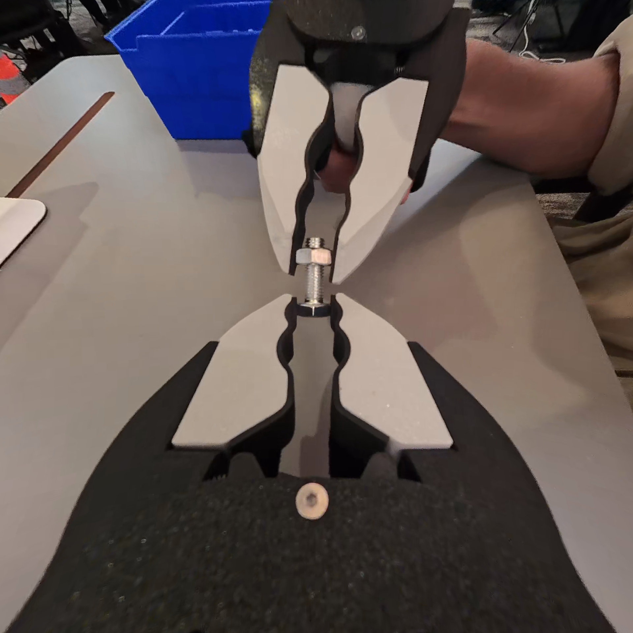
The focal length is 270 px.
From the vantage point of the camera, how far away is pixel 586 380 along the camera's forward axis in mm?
181

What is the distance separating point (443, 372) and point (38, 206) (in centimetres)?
43.9

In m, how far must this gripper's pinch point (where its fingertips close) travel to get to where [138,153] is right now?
0.37

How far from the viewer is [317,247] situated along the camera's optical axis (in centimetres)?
12.2

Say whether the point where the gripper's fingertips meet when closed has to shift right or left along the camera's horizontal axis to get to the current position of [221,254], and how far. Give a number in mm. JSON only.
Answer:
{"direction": "left", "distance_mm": 90}

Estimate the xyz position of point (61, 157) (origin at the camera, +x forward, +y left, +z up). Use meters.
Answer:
(0.354, 0.340, 0.211)

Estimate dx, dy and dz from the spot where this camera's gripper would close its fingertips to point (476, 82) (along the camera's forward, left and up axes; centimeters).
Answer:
(7.4, -13.3, 18.2)

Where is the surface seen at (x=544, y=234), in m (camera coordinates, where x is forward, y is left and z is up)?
(0.245, -0.210, 0.076)

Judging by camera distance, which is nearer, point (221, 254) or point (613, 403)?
point (613, 403)

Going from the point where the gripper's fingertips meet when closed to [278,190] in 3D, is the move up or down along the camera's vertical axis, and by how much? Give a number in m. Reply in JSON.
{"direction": "up", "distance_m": 0.048}

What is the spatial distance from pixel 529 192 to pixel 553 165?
0.087 ft

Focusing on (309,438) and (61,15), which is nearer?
(309,438)

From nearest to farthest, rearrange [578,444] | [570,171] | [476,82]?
1. [578,444]
2. [476,82]
3. [570,171]

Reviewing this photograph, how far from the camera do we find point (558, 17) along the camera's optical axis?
6.884ft

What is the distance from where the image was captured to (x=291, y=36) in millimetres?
121

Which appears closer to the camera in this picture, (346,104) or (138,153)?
(346,104)

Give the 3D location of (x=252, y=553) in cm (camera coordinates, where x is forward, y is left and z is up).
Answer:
(4.3, 1.0, -3.8)

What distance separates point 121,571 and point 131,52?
415 millimetres

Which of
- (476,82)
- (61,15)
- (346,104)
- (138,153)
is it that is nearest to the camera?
(346,104)

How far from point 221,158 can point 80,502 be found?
373 millimetres

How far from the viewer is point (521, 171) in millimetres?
279

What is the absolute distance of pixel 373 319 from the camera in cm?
10.6

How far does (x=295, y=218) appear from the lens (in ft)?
0.40

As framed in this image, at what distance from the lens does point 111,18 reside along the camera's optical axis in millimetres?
2595

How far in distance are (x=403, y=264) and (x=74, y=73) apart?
70.3 cm

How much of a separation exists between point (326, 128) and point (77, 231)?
0.30 metres

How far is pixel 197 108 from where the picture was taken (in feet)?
1.04
